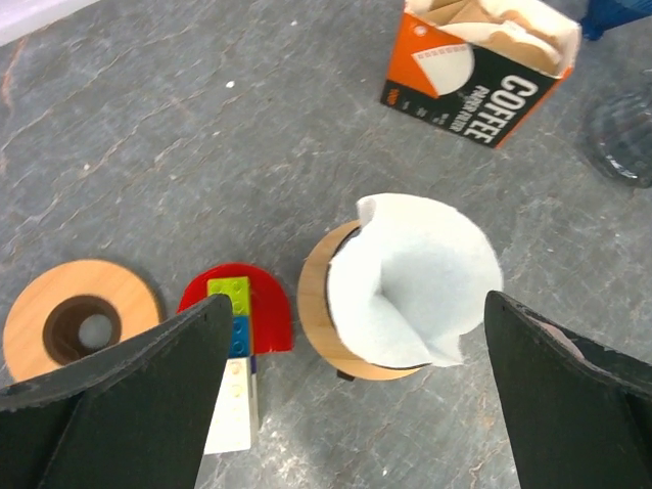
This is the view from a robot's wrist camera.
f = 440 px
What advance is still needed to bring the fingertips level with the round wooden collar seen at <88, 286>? 12.9 cm
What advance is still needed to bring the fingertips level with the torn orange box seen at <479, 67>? 26.1 cm
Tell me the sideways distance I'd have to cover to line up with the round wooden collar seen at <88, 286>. 22.6 cm left
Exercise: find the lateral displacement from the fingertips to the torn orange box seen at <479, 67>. 10.0 cm right
